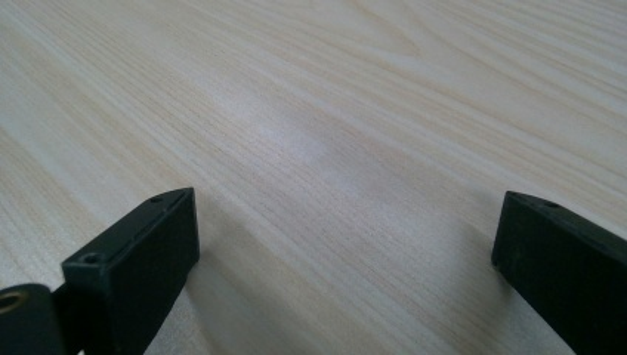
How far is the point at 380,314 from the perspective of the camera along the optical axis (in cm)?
9.1

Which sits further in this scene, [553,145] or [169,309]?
[553,145]

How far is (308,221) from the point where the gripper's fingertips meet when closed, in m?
0.015

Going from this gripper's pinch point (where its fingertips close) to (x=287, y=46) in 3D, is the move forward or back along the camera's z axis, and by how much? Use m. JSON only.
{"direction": "forward", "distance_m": 0.029}

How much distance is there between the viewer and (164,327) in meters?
0.089

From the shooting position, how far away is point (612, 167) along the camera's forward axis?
114mm

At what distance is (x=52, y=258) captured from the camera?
99 mm

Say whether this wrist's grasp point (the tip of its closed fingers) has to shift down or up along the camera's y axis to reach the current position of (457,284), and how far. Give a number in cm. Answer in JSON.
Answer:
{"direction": "down", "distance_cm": 2.6}

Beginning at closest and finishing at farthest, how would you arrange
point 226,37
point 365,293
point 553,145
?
point 365,293, point 553,145, point 226,37

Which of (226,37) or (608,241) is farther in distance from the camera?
(226,37)

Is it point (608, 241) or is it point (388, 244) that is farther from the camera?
point (388, 244)

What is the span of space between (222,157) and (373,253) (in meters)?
0.062

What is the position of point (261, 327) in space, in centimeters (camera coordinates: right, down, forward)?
(-1.5, 4.2, 9.0)

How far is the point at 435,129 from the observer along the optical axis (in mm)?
121

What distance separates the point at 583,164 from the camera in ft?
0.375

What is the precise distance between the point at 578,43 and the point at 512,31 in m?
0.029

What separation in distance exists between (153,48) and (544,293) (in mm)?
163

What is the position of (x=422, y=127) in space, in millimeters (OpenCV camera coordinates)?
(41, -19, 122)

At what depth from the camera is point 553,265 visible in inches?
2.68

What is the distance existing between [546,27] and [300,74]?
0.117 metres

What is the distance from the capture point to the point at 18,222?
10.4cm

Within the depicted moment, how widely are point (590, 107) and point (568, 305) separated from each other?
10.0 centimetres

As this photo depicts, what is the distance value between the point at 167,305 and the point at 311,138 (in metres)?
0.073

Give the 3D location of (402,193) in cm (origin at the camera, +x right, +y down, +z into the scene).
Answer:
(3.1, 0.5, 10.9)

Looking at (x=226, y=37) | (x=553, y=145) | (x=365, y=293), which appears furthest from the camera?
(x=226, y=37)

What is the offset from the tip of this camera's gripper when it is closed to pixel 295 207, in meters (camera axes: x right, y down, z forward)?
(-0.015, 0.004, -0.006)

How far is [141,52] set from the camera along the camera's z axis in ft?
0.458
